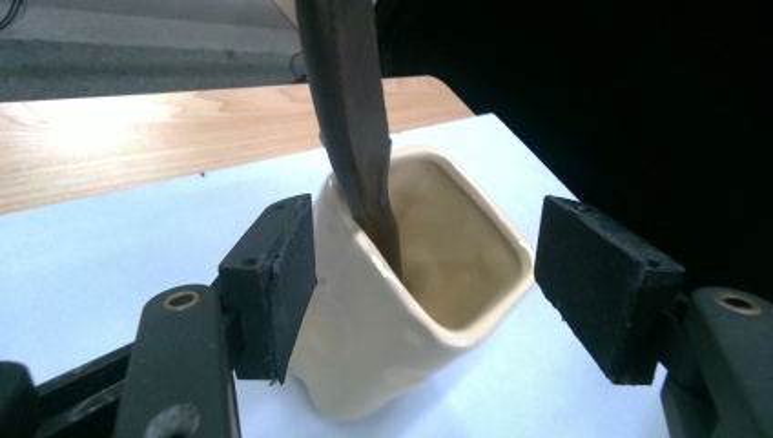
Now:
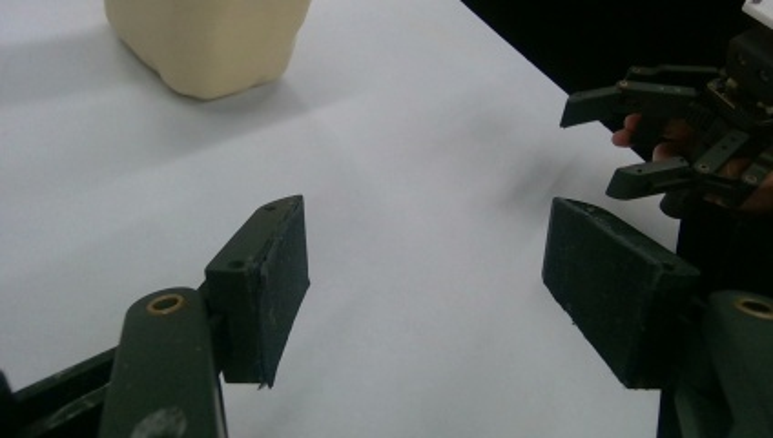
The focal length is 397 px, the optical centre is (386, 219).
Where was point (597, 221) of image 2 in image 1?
on the gripper
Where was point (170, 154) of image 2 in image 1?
out of view
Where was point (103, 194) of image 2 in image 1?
out of view
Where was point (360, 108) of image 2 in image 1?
[486, 376]
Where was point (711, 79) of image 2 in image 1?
out of view
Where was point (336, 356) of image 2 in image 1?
out of view
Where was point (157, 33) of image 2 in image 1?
[318, 370]
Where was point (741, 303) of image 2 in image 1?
on the gripper
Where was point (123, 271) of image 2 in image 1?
out of view
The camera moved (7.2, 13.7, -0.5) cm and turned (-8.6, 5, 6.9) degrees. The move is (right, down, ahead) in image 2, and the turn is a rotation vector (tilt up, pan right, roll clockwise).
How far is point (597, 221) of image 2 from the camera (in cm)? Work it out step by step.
Match in image 1: it moves with the camera, so can't triangulate
Estimated depth ~ 8.6 cm
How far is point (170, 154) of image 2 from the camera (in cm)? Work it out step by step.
Match in image 1: out of view, so can't triangulate
Estimated depth ~ 19.7 cm
